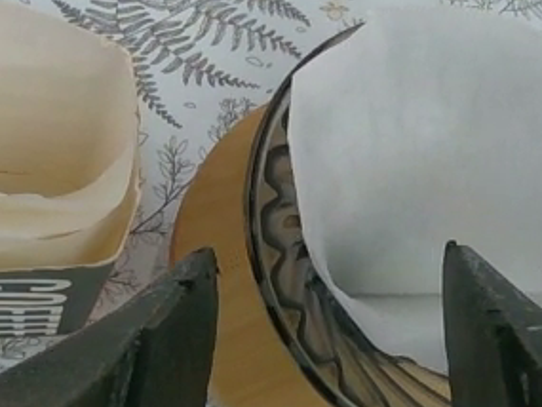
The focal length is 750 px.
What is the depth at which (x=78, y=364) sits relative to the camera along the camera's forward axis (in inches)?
3.61

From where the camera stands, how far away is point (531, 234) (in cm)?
17.8

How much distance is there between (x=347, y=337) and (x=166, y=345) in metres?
0.07

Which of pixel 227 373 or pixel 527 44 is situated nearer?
pixel 527 44

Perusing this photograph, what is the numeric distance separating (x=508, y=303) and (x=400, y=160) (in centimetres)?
7.1

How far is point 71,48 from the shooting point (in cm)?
19.8

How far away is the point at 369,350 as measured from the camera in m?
0.17

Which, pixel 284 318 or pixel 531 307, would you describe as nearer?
pixel 531 307

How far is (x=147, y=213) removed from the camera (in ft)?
1.05

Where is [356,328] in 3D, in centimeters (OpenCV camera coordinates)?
(1.9, 2.7, 16.4)

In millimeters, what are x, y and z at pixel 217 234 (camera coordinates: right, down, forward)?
(-15, 9, 212)

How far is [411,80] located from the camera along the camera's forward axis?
6.82 inches

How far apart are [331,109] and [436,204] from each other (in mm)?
35

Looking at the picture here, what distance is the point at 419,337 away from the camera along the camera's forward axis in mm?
158

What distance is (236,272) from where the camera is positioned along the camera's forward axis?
0.20 meters

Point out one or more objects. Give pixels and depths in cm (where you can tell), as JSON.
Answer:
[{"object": "white coffee filter", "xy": [461, 160], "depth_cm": 17.6}, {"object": "dripper", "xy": [229, 284]}]

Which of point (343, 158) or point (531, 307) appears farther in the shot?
point (343, 158)

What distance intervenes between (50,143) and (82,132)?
0.70 inches
